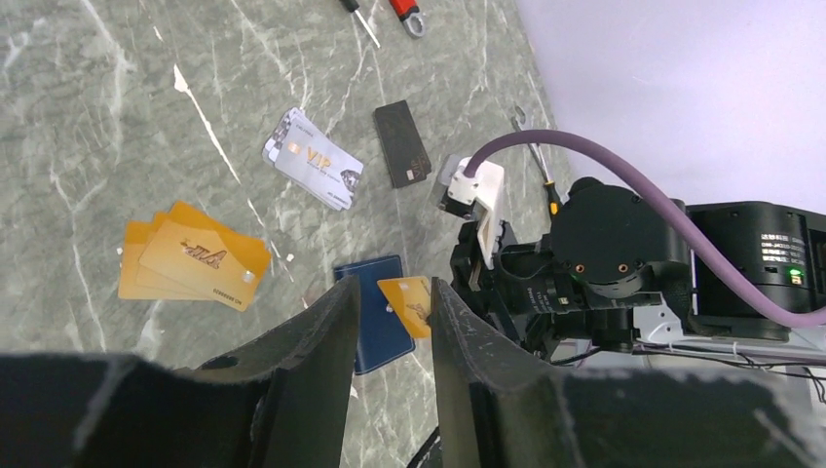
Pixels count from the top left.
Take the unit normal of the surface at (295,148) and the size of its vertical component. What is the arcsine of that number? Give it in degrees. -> 88
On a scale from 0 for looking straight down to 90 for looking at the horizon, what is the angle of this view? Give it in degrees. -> 45
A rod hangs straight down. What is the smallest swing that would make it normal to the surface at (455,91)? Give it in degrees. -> 0
